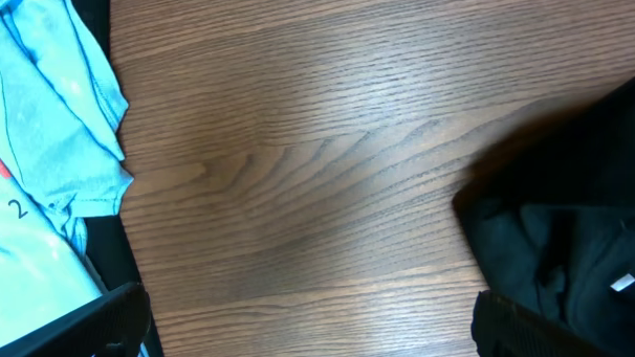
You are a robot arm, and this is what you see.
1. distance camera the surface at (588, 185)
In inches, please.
The depth is 9.9 in.
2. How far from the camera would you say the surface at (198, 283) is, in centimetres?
I'd estimate 28.6 cm.
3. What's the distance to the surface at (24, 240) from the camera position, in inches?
It's 9.8 in away.
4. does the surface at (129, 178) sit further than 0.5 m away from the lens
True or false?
False
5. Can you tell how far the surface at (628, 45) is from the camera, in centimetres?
Roughly 25.4 cm.
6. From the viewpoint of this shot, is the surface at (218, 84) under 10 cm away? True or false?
False
